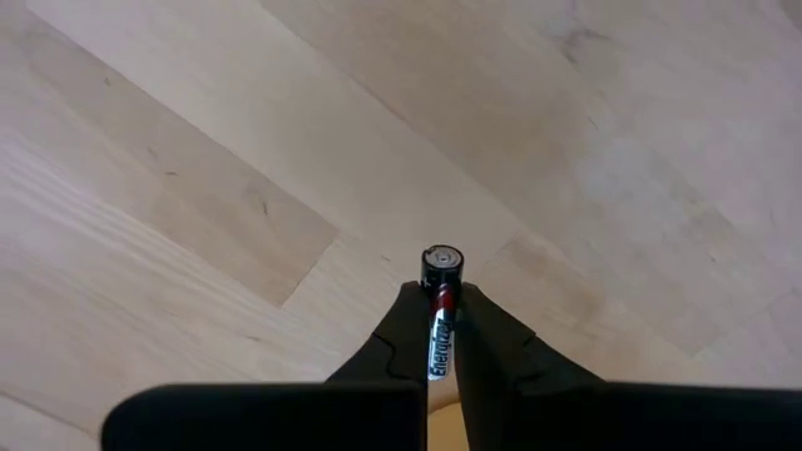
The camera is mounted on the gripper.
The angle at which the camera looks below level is 64°.
